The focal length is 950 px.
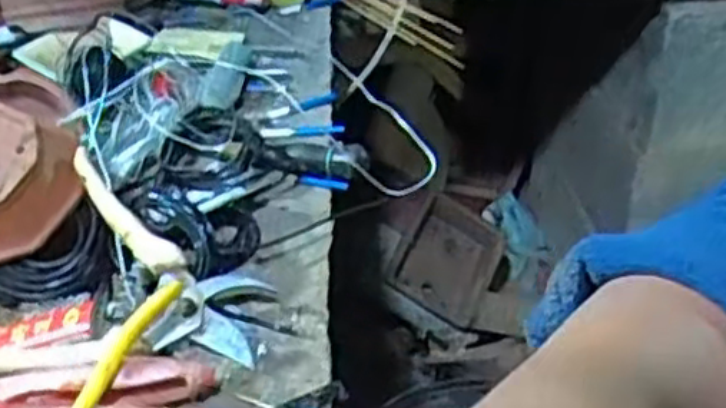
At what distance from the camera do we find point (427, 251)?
1.240 metres

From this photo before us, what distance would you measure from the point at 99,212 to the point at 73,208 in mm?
15

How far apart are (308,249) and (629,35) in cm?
99.4

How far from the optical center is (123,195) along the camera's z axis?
1.911 feet

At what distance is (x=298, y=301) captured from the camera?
21.43 inches

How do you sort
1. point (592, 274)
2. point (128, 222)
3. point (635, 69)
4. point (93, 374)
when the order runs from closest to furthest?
point (592, 274) < point (93, 374) < point (128, 222) < point (635, 69)

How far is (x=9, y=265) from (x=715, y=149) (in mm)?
846

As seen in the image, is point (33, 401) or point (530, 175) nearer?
point (33, 401)

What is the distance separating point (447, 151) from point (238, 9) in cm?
87.4

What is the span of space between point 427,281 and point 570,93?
0.489m

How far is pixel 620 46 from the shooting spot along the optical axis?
4.785ft

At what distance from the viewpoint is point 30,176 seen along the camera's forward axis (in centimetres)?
53.0

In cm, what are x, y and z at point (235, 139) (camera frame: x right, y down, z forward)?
(-8.7, -4.4, 64.2)

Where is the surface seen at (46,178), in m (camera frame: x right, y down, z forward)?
(-0.188, -0.015, 0.557)

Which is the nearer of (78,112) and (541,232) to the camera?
(78,112)

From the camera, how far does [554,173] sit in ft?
4.813

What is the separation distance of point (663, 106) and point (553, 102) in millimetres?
489

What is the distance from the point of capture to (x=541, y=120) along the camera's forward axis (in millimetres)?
1601

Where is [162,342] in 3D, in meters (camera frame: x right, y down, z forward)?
(-0.107, 0.074, 0.505)

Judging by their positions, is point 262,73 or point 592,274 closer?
point 592,274

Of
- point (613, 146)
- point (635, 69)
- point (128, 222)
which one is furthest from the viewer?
point (613, 146)

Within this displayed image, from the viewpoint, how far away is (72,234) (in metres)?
0.548

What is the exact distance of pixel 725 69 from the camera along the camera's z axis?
1050mm
